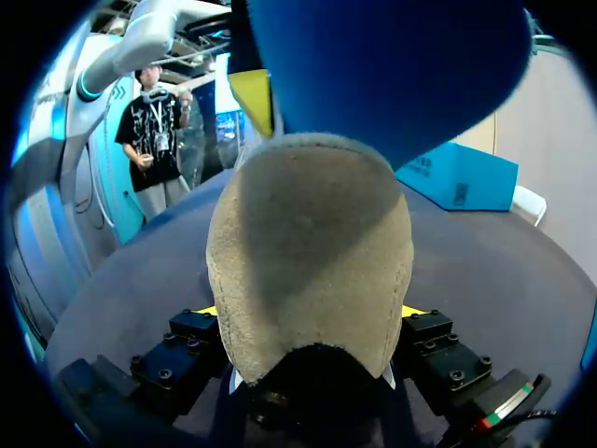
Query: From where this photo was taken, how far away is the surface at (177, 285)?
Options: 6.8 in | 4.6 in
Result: 6.8 in
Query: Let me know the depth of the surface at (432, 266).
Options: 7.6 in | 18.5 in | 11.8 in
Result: 7.6 in
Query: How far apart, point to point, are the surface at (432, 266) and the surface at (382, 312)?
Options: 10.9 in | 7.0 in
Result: 7.0 in
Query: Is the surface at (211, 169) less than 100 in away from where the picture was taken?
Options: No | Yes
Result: Yes
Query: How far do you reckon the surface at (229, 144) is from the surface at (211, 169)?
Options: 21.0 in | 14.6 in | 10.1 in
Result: 14.6 in
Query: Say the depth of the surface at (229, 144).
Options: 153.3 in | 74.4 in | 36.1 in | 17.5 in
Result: 74.4 in
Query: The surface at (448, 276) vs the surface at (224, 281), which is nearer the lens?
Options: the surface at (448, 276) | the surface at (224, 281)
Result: the surface at (224, 281)
